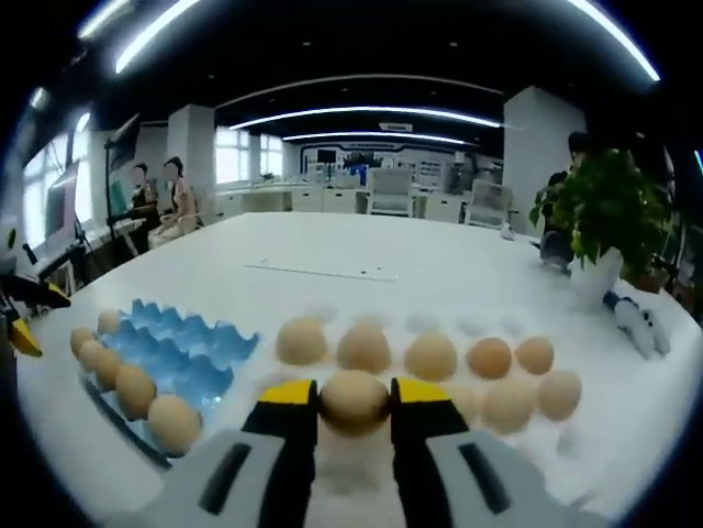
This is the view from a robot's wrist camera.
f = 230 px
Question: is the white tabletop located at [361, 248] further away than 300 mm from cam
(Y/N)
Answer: Y.

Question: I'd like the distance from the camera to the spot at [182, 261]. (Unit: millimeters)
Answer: 442 mm.

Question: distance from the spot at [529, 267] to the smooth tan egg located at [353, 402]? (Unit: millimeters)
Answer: 566 mm.

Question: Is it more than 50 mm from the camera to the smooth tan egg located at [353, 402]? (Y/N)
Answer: Y.

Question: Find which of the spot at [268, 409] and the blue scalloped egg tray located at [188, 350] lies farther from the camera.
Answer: The blue scalloped egg tray located at [188, 350].

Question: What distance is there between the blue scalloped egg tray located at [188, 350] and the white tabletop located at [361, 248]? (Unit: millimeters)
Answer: 422 mm.

